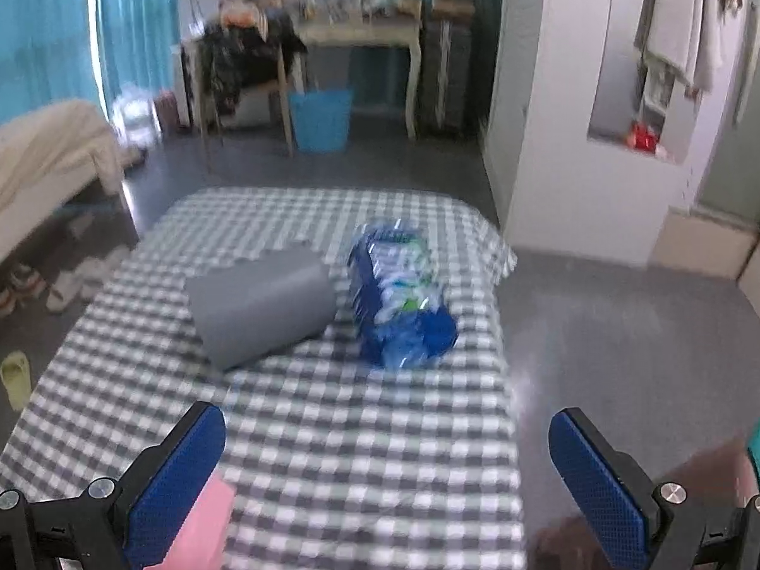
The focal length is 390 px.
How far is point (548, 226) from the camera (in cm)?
126.1
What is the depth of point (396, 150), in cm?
204.1
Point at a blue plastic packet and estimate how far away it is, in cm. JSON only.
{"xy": [405, 321], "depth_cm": 24.4}
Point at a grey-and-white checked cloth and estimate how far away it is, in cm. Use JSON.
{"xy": [376, 558], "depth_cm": 17.8}
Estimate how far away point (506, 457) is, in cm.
22.7
